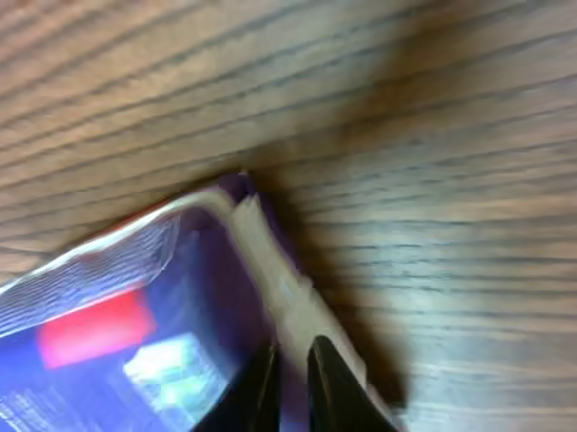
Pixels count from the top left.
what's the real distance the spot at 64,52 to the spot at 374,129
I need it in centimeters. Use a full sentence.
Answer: Going straight from the spot at 64,52 to the spot at 374,129 covers 9.9 cm.
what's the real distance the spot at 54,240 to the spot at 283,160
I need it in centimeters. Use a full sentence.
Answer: Going straight from the spot at 54,240 to the spot at 283,160 covers 10.8 cm.
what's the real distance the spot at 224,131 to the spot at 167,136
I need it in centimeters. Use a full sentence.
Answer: Going straight from the spot at 224,131 to the spot at 167,136 covers 2.0 cm.
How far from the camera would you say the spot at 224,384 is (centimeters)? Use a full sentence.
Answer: The spot at 224,384 appears at a camera distance of 9.1 cm.
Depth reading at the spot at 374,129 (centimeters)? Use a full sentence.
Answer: The camera sees the spot at 374,129 at a depth of 11.1 cm.
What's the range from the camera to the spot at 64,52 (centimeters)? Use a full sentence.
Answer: The spot at 64,52 appears at a camera distance of 12.2 cm.
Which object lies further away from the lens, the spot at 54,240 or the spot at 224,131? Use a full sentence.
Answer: For the spot at 54,240 versus the spot at 224,131, the deeper object is the spot at 54,240.
